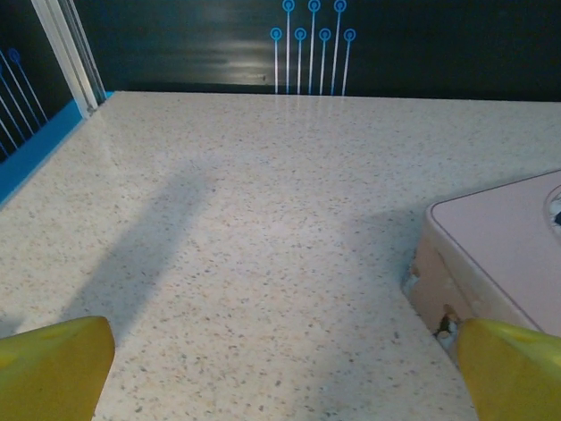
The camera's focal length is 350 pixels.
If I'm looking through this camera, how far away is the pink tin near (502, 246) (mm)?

Relative to the camera, the pink tin near (502, 246) sits at a depth of 212 millimeters.

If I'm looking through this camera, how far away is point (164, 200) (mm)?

Relative to the camera, point (164, 200) sits at a depth of 377 millimeters.

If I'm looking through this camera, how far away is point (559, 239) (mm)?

Relative to the camera, point (559, 239) sits at a depth of 216 millimeters.

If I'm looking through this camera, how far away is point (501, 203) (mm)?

Relative to the camera, point (501, 203) sits at a depth of 240 millimeters.

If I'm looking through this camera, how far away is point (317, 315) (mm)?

Relative to the camera, point (317, 315) sits at a depth of 273 millimeters.

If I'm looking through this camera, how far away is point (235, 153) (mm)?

Relative to the camera, point (235, 153) sits at a depth of 442 millimeters.

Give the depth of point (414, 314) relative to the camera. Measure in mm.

The range from the camera to point (414, 314) is 273 millimeters.

